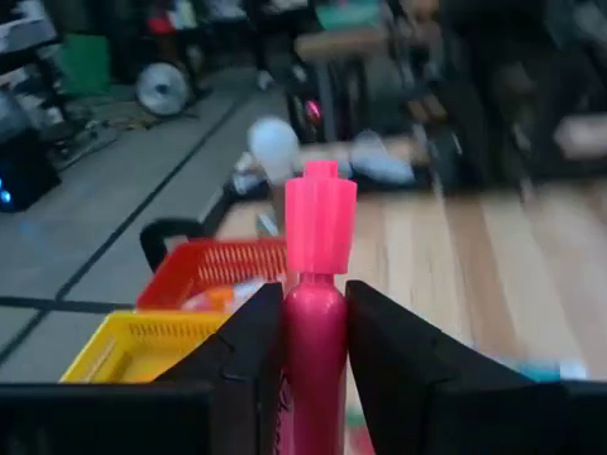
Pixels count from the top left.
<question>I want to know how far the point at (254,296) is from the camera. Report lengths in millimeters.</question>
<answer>The point at (254,296) sits about 94 millimeters away.</answer>
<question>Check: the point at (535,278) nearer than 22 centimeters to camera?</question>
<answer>no</answer>
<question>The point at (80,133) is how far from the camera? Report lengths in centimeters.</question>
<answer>The camera is 383.4 centimeters from the point at (80,133).</answer>
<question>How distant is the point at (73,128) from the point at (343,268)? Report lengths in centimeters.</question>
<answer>Best guess: 436.2 centimeters.</answer>
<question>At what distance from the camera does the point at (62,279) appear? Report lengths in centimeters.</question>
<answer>It's about 206.8 centimeters away.</answer>
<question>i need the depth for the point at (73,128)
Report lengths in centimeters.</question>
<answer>Somewhere near 375.0 centimeters.</answer>
